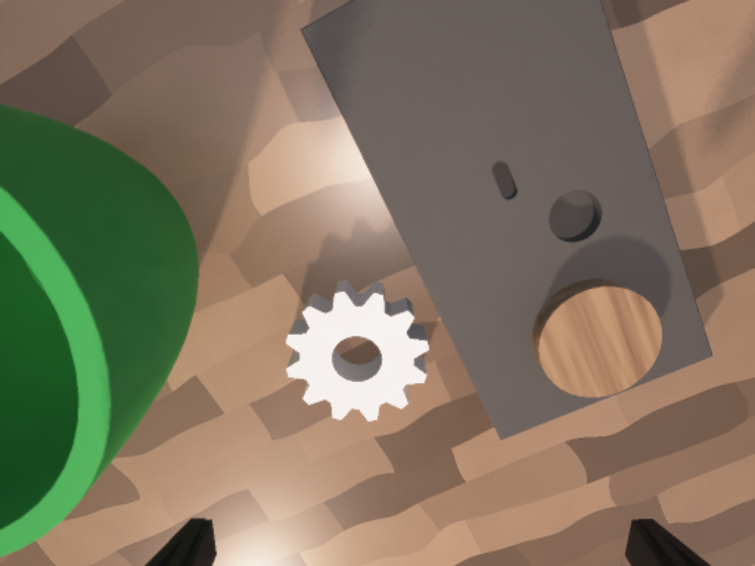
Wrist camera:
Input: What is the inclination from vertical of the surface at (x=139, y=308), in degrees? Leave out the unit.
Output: 2
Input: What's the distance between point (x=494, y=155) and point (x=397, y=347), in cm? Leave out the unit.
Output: 6
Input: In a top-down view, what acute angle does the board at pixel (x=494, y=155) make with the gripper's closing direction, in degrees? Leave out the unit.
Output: 64
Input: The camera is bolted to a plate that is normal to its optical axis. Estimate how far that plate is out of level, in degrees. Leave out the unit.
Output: 18
